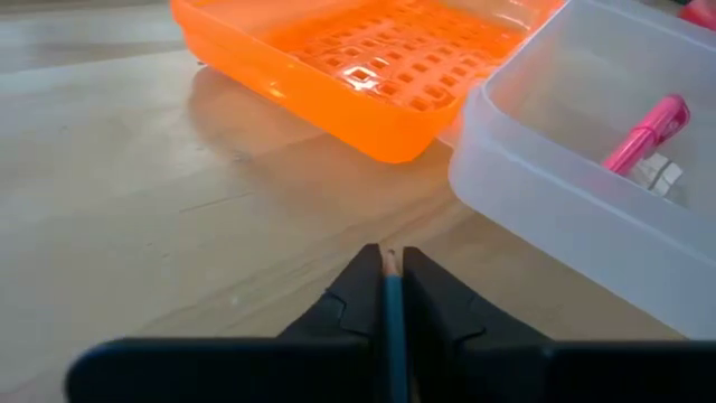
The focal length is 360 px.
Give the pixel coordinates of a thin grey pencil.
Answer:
(391, 319)

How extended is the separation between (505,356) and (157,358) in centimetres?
4.1

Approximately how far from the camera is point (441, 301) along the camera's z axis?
0.073m

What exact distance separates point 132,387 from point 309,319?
33mm

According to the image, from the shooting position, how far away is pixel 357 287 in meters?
0.078

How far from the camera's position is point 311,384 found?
0.116 feet

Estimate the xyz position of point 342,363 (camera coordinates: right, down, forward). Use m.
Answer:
(-0.002, 0.016, 0.036)

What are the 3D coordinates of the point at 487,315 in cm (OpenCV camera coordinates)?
(2.4, 2.1, 6.7)

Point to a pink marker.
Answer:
[647, 132]

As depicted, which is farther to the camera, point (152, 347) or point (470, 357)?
point (470, 357)

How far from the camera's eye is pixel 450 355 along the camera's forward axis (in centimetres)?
6.5

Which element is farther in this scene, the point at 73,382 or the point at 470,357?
the point at 470,357

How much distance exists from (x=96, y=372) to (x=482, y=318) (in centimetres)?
5.7

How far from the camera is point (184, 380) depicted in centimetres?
3.5

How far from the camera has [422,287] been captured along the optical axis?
8.1 cm

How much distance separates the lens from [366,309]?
0.069m

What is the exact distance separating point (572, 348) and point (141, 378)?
0.139 ft

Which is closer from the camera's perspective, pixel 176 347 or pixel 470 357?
pixel 176 347

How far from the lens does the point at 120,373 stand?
35mm
